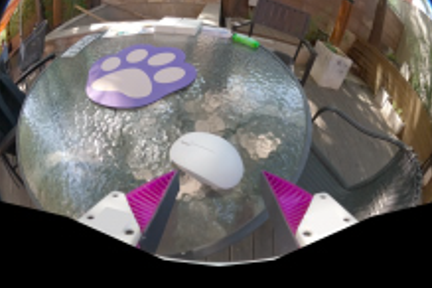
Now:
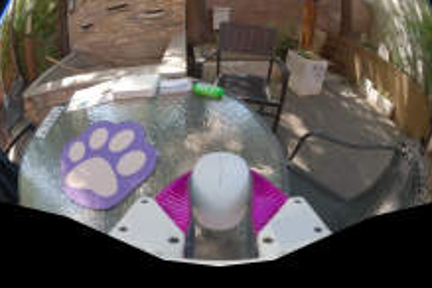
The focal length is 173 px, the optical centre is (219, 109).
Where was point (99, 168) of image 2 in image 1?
[134, 77]
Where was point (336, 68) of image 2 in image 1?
[358, 71]
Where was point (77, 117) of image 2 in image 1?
[115, 41]
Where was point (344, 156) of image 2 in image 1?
[349, 153]
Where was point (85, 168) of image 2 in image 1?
[118, 76]
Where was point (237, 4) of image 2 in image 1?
out of view
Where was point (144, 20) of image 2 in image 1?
out of view
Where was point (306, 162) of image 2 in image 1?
hidden
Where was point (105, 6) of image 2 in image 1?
out of view
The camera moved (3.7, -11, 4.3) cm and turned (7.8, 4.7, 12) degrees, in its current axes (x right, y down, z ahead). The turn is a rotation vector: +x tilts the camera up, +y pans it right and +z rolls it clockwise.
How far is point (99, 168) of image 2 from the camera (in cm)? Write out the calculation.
Same point in image 1: (134, 77)
Lens distortion: too large to triangulate
Depth by eye: about 28.4 cm
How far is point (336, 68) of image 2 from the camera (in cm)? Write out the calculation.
Same point in image 1: (358, 71)
Lens distortion: too large to triangulate
Depth by eye: about 331.4 cm
